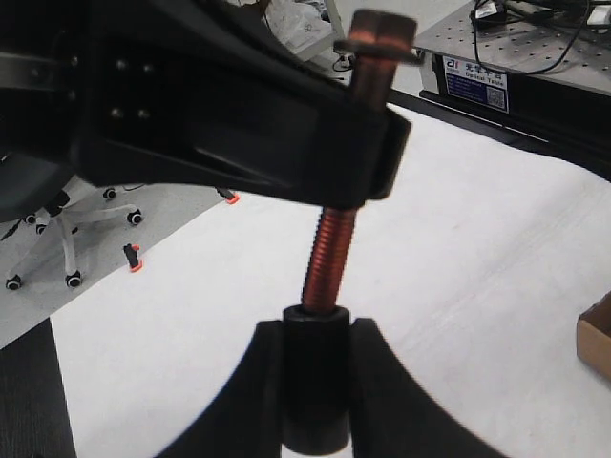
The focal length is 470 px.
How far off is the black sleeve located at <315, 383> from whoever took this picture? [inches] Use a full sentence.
The depth of the black sleeve located at <315, 383> is 4.1 inches.
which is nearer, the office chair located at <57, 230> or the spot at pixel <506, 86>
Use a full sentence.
Between the office chair located at <57, 230> and the spot at pixel <506, 86>, the one closer to the camera is the spot at pixel <506, 86>.
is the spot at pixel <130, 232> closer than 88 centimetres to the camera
No.
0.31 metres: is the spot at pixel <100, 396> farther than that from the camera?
Yes.
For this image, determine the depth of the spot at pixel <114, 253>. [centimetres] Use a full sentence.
The distance from the camera to the spot at pixel <114, 253> is 208.6 centimetres.
